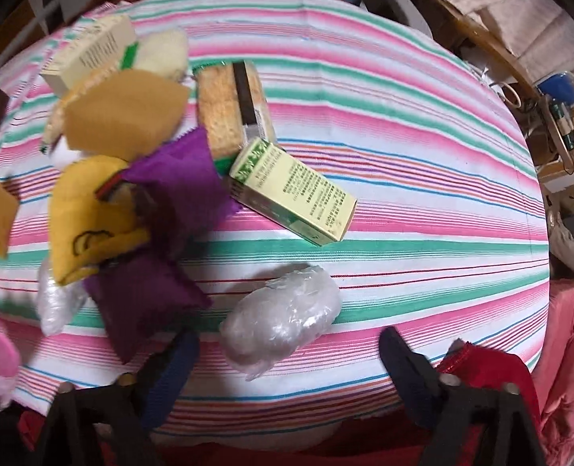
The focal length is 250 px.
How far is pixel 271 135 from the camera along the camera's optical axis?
6.27 inches

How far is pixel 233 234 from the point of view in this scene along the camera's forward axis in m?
0.154

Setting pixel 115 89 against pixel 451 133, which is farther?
pixel 451 133

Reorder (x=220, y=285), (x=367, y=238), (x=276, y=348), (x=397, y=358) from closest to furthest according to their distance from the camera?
(x=397, y=358)
(x=276, y=348)
(x=220, y=285)
(x=367, y=238)

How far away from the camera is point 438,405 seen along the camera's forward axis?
5.4cm

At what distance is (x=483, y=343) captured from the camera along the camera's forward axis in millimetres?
175

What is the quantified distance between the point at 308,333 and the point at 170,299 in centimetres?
7.7

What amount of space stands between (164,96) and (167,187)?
0.058 meters

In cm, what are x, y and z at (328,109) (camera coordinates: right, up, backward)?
(3.5, 10.7, -19.0)

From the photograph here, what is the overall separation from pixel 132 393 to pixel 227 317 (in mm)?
67

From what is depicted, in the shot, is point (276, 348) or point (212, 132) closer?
point (276, 348)

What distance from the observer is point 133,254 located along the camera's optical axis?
11.7cm

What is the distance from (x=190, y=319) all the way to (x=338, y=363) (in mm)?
102

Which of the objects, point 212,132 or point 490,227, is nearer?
point 212,132

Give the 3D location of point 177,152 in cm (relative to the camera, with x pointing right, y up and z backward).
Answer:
(-5.9, 4.4, -11.8)

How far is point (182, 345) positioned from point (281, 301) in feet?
0.179

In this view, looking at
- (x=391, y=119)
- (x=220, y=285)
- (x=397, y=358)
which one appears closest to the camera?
(x=397, y=358)

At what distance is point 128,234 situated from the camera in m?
0.110

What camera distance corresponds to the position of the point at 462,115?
0.234 m

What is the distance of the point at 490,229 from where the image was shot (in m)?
0.205

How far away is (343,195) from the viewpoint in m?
0.141

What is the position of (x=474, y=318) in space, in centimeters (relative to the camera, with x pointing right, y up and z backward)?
(18.3, -7.8, -17.7)
